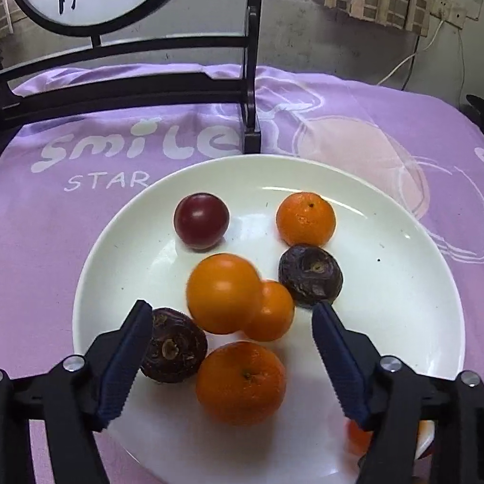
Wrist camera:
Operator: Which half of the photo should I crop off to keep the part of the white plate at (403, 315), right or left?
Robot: left
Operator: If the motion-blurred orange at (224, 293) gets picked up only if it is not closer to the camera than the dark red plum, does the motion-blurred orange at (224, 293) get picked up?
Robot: no
